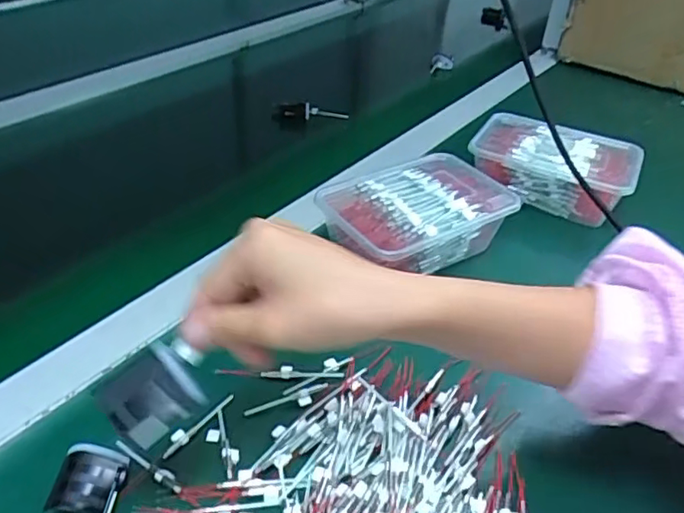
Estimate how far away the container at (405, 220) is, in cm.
54.4
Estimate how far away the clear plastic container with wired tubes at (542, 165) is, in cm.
63.9
